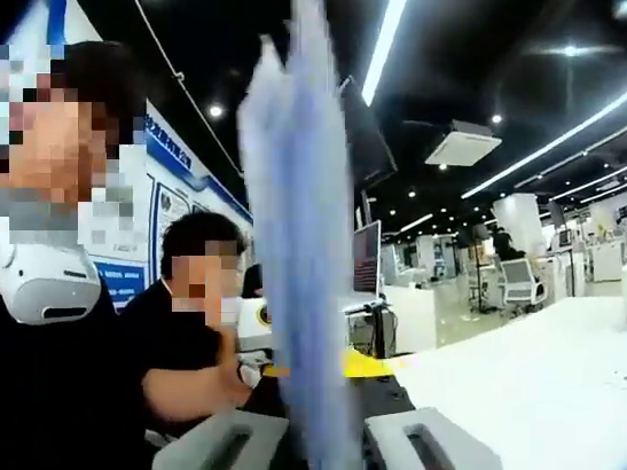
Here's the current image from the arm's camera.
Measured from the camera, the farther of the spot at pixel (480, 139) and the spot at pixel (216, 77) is the spot at pixel (480, 139).
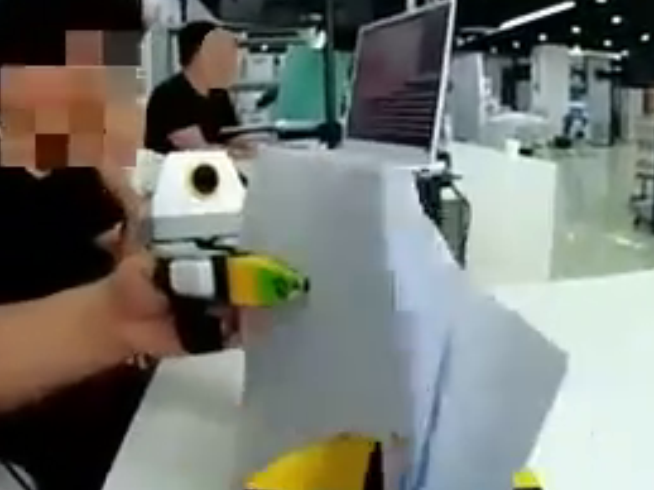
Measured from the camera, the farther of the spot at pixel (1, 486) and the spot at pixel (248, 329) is the spot at pixel (1, 486).
